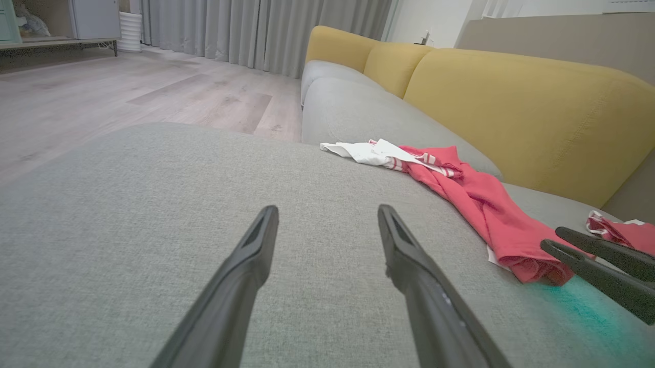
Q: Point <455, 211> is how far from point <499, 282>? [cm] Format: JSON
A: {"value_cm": 11.0}
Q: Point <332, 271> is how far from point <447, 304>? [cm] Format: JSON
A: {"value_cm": 13.9}
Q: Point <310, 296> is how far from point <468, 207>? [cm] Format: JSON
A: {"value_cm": 23.2}
